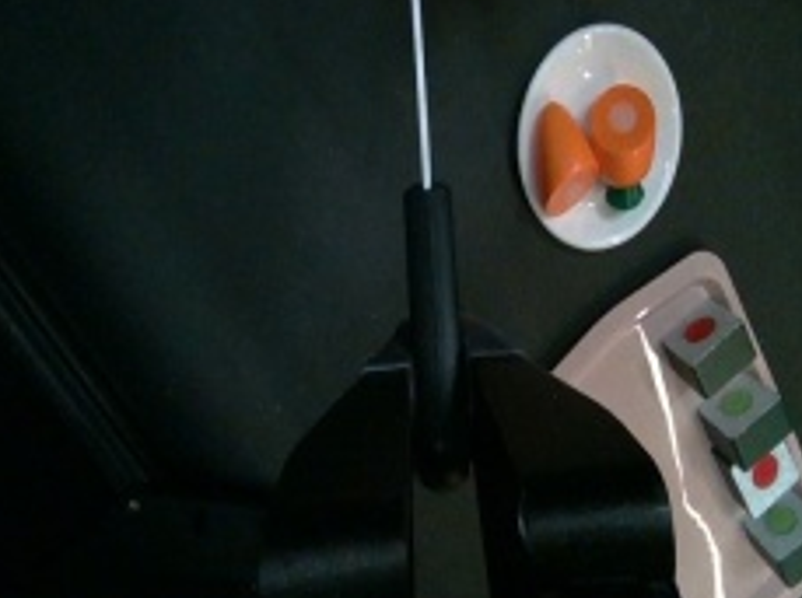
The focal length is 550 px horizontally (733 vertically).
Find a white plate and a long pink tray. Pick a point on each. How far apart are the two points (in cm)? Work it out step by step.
White plate: pixel (590, 61), depth ≈ 30.6 cm
Long pink tray: pixel (730, 596), depth ≈ 38.4 cm
Gap across the image ≈ 28.9 cm
Depth gap = 38.4 - 30.6 = 7.8 cm
Straight-line distance = √(gap across the image² + depth gap²) = √(28.9² + 7.8²) = 29.9 cm
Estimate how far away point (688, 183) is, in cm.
32.8
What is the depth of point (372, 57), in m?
0.308
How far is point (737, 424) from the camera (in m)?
0.325
